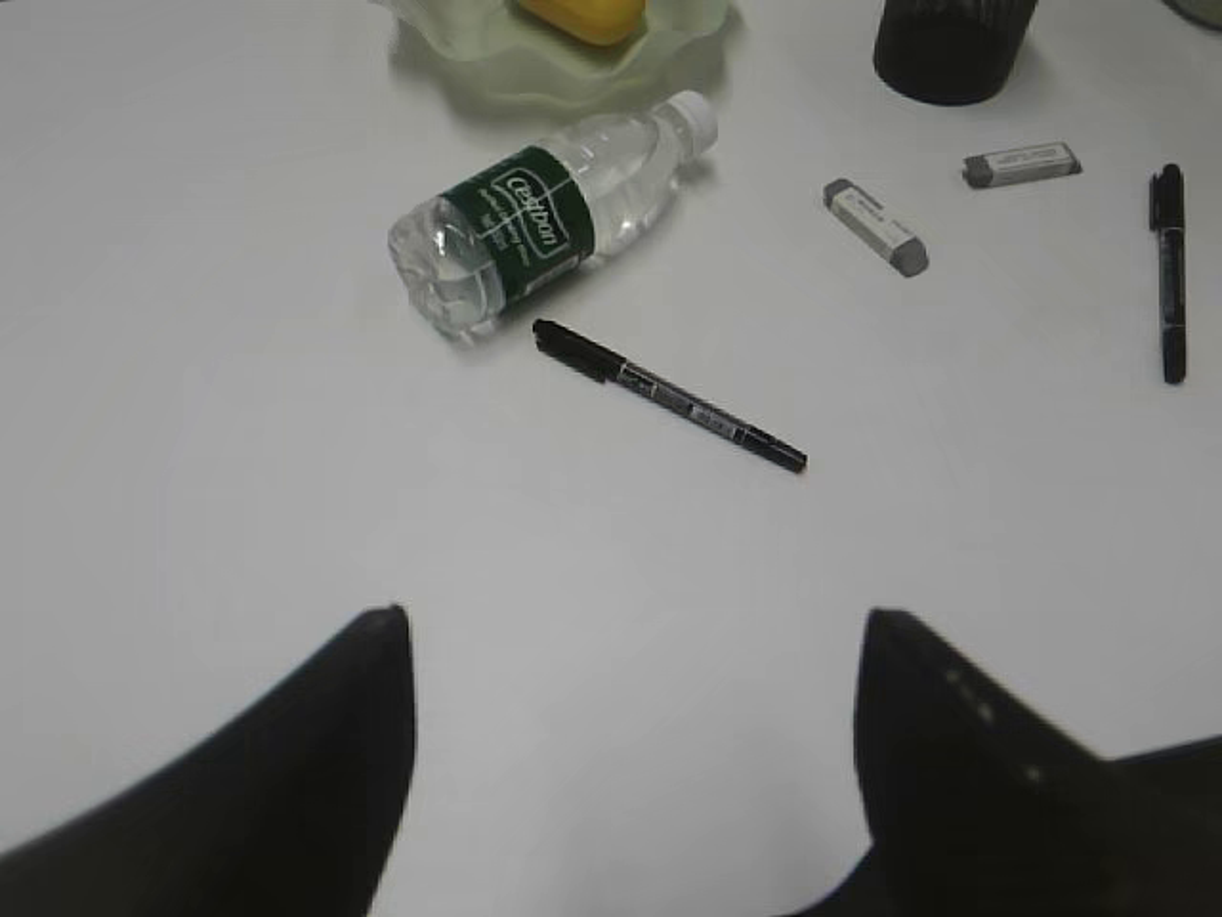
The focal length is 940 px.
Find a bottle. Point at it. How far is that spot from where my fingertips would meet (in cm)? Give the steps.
Where the fingertips would meet: at (629, 672), depth ≈ 12.0 cm
Bottle: at (575, 199), depth ≈ 42.7 cm
Forward = object depth − fingertip depth = 42.7 − 12.0 = 30.7 cm
Right of the fingertips ≈ -1.9 cm
Down from the fingertips ≈ -13.4 cm
Straight-line distance = √(forward² + right² + down²) = √(30.7² + (-1.9)² + (-13.4)²) = 33.6 cm
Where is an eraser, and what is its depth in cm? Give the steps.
Position in the image: (860, 211)
Edges: (829, 183), (924, 269)
Size in pixels = √((924 − 829)² + (269 − 183)²) = 128 px
Physical size ≈ 6.6 cm
Distance = focal length × physical size ÷ size in pixels = 940 × 6.6 ÷ 128 = 48.5 cm
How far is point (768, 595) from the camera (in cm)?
37.1
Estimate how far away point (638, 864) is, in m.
0.318
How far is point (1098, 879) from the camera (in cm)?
6.5
